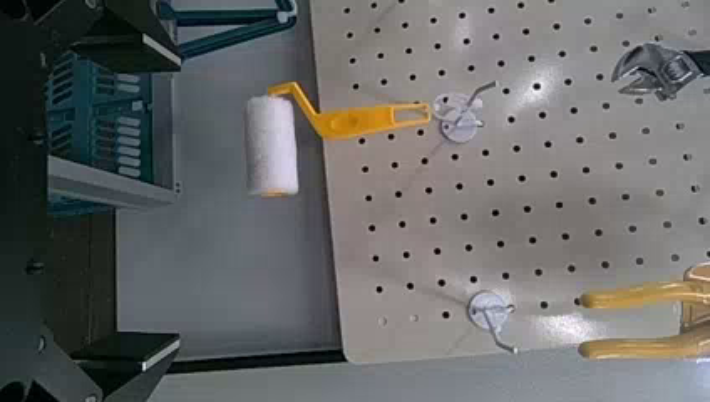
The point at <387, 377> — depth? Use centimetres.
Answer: 35.6
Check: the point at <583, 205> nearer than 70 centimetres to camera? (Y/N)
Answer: Y
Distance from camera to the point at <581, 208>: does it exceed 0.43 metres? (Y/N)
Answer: N
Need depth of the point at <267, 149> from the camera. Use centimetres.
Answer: 28.5
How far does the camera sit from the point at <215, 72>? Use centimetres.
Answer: 42.3
